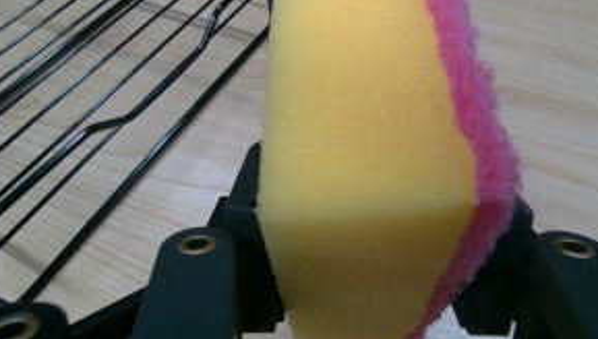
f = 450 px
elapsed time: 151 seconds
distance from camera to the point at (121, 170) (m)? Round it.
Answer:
0.22 metres.
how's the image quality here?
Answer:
a bit soft and grainy
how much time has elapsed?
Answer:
151 seconds have elapsed.
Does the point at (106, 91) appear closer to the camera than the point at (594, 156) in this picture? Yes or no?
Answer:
no
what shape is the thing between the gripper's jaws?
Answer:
it's a chunky rectangular block.
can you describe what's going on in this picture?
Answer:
a black gripper is holding a yellow sponge with a pink scrubby side. behind it there's a black wire rack resting on a pale wood-look surface.
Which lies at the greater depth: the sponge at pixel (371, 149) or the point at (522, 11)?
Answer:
That's the point at (522, 11).
